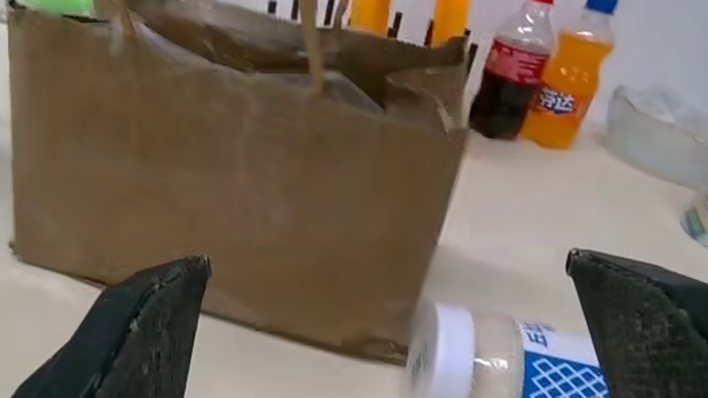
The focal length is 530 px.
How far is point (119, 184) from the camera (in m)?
0.239
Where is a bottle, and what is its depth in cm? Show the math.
Position in the image: (560, 106)
Endpoints: (550, 59), (598, 79)
Apparent size = √((598 - 550)² + (79 - 59)²) = 52 px
True size ≈ 5.4 cm
Depth = focal length · true size / apparent size = 530 · 5.4 / 52 = 55.0 cm
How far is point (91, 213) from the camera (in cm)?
24.8
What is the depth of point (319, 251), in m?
0.238
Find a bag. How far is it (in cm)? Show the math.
Position in the image: (173, 136)
Endpoints: (10, 38), (458, 167)
Apparent size = √((458 - 10)² + (167 - 38)²) = 466 px
True size ≈ 19.4 cm
Depth = focal length · true size / apparent size = 530 · 19.4 / 466 = 22.1 cm
